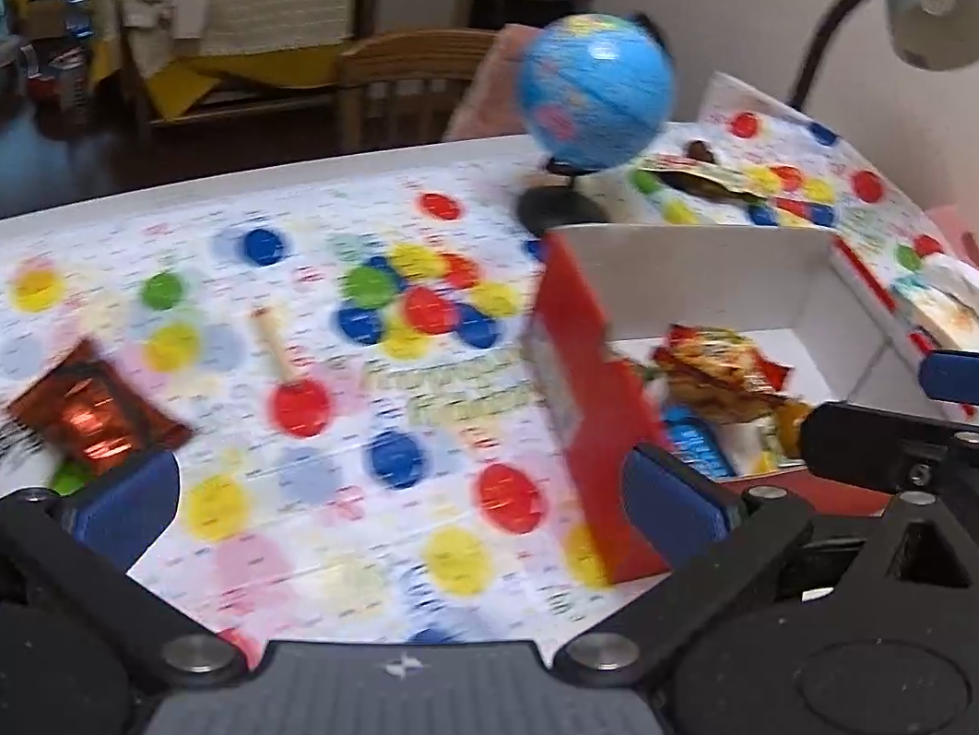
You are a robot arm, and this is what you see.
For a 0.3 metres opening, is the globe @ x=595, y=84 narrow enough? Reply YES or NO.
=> YES
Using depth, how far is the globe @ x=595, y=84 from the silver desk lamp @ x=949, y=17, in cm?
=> ~40.4 centimetres
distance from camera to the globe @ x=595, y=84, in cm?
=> ~52.1 centimetres
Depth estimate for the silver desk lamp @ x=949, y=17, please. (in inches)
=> ~19.1 inches
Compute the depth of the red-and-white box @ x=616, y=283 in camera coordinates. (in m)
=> ~0.496 metres
